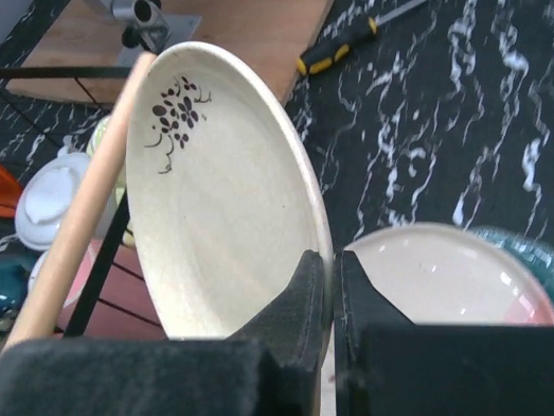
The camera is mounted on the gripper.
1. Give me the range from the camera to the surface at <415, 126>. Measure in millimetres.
About 464 mm from the camera.
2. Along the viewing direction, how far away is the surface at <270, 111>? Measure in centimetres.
That's 14.3 cm.
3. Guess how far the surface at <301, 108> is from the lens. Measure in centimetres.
Somewhere near 52.7 cm.
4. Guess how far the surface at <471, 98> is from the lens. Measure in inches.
18.0 in or so.
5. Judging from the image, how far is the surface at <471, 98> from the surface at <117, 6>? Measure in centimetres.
They're about 44.0 cm apart.
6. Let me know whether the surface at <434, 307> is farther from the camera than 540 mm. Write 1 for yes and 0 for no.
0
